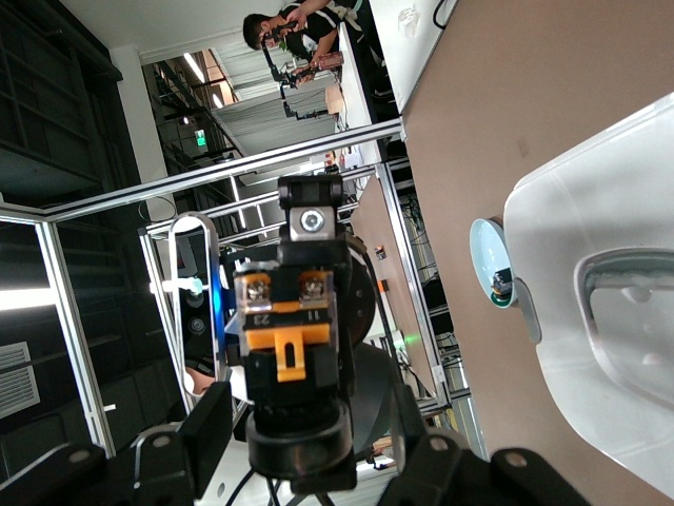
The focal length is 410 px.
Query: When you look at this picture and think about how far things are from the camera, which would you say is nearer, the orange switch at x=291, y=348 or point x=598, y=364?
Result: The orange switch at x=291, y=348.
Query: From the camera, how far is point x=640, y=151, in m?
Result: 0.210 meters.
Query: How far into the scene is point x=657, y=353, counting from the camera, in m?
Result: 0.232 meters.
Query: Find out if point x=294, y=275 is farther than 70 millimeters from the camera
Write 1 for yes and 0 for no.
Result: 1
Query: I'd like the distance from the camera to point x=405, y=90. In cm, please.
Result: 115.1 centimeters.
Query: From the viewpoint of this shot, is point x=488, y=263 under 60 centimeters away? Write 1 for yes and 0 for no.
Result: 0
